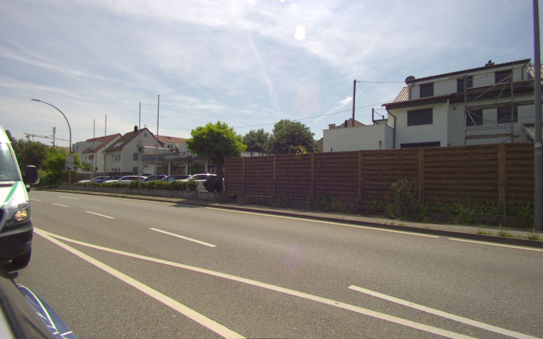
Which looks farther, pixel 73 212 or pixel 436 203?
pixel 73 212

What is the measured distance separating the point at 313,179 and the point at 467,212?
193 inches

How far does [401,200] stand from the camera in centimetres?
848

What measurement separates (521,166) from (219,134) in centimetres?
1200

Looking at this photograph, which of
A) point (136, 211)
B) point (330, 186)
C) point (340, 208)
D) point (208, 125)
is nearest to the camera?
point (340, 208)

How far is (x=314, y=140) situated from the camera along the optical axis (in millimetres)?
55846

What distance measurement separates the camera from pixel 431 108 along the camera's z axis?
68.3 ft

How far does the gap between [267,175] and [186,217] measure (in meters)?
3.94

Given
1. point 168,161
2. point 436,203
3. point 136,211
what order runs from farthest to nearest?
1. point 168,161
2. point 136,211
3. point 436,203

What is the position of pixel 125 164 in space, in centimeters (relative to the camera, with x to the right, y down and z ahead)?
(-2869, -78, 5711)

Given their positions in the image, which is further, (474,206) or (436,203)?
(436,203)

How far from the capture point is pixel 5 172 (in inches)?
193

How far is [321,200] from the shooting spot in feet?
34.5

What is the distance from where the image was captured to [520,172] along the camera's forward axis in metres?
7.04

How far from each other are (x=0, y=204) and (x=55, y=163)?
3800 cm

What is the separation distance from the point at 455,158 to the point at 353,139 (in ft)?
46.5

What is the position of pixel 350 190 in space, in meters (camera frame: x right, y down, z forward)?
(2.90, 0.75, 9.86)

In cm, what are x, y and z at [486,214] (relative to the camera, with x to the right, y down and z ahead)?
(560, 113, 721)

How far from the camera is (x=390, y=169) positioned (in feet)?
29.6

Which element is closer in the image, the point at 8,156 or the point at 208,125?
the point at 8,156

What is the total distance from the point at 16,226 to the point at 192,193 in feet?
39.5

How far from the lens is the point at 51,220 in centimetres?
979

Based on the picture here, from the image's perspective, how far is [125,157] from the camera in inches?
2249
